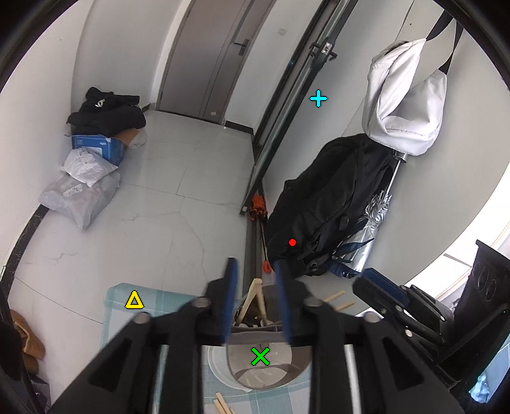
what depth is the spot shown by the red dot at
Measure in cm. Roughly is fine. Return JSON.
{"value_cm": 48}

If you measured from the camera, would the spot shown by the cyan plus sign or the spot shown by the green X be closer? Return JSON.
{"value": "spot shown by the green X"}

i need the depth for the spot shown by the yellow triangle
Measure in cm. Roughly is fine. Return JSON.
{"value_cm": 26}

